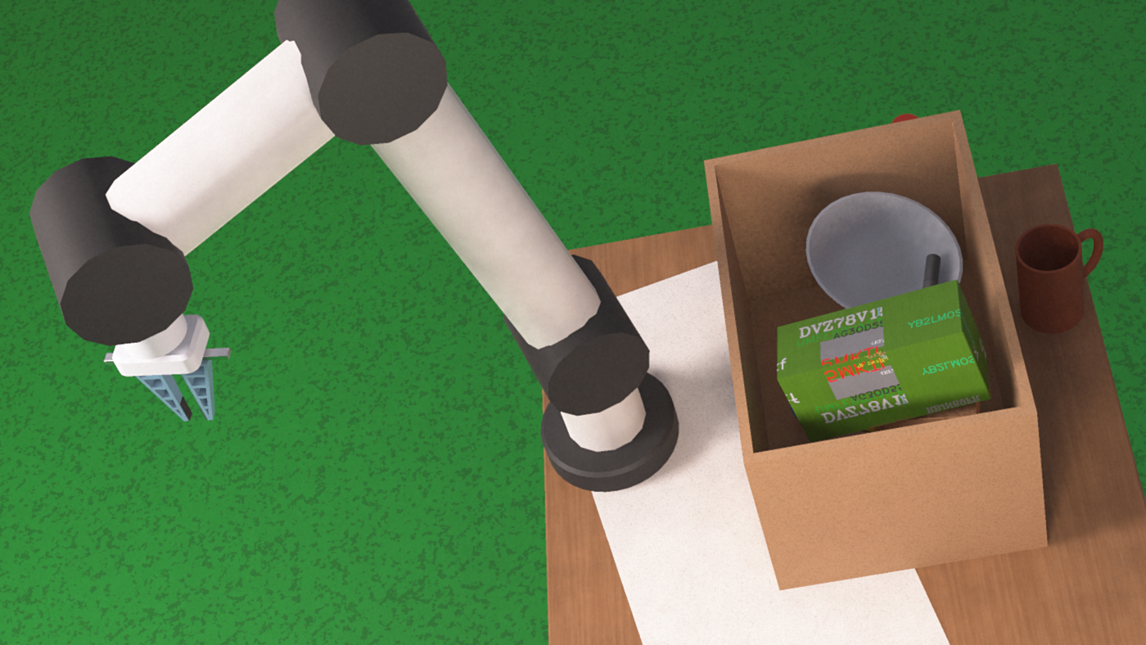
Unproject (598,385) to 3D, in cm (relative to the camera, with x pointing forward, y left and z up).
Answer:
(191.1, -2.5, -6.2)

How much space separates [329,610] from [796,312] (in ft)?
4.318

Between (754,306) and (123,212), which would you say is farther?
(754,306)

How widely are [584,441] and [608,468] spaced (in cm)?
3.8

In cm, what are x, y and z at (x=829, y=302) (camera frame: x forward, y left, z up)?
(211.6, -27.8, 2.2)

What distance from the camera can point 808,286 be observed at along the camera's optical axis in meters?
2.133

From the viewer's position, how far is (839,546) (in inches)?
73.03

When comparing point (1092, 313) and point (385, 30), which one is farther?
point (1092, 313)

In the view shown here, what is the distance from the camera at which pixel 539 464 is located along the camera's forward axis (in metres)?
3.252

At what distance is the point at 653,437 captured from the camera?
2.017 meters

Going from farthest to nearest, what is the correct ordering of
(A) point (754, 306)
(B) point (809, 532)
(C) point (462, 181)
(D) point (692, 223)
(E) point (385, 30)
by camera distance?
(D) point (692, 223) > (A) point (754, 306) > (B) point (809, 532) > (C) point (462, 181) > (E) point (385, 30)

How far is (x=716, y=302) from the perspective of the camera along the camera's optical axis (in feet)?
7.072

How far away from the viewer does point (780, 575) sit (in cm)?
189.0

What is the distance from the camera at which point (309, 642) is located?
313.6cm

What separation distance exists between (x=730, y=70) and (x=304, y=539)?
48.02 inches

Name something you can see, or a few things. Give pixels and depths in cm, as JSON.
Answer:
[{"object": "battery", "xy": [931, 270], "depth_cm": 191.7}, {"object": "box", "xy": [882, 362], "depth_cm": 174.0}]

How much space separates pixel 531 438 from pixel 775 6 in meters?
1.071

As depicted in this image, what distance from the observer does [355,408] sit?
341.9 centimetres
